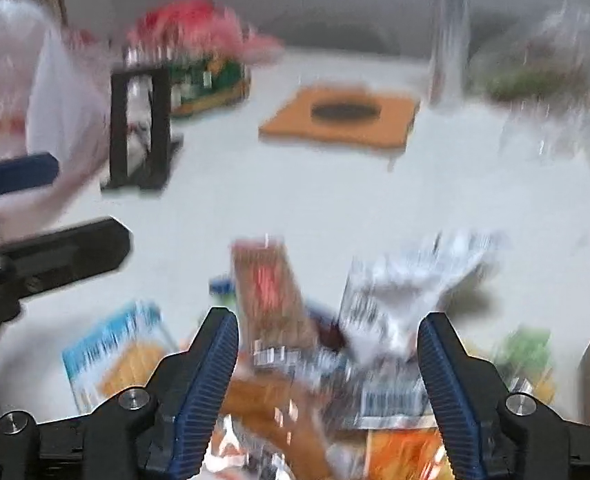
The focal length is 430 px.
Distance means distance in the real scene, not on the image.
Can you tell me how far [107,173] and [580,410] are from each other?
532 mm

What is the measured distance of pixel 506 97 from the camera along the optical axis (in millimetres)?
567

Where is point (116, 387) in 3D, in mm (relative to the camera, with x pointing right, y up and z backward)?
(-95, -79, -202)

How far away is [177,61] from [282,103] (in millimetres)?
172

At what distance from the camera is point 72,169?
1.434 feet

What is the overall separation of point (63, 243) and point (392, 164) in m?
0.387

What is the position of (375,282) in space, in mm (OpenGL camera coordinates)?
(47, -25, -246)

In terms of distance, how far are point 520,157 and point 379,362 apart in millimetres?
350

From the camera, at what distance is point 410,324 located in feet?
0.785

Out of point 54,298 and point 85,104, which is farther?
point 85,104

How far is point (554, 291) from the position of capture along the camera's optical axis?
28.5cm

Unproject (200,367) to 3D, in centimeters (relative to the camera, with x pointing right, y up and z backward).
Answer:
(-2.1, -2.9, -9.0)

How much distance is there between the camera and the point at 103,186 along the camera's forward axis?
44.6 centimetres

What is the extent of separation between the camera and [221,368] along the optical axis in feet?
0.336

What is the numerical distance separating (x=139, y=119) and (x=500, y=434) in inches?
19.11

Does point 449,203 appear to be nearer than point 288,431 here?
No

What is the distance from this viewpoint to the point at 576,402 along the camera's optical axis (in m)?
0.210

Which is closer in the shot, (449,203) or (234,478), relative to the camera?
(234,478)

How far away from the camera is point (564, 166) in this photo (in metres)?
0.431

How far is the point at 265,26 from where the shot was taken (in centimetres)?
99.8

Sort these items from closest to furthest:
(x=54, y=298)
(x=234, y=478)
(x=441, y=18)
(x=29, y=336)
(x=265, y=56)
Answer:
(x=234, y=478)
(x=29, y=336)
(x=54, y=298)
(x=441, y=18)
(x=265, y=56)

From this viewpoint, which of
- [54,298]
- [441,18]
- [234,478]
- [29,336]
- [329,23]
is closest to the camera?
[234,478]

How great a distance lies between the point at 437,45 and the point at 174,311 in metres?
0.483
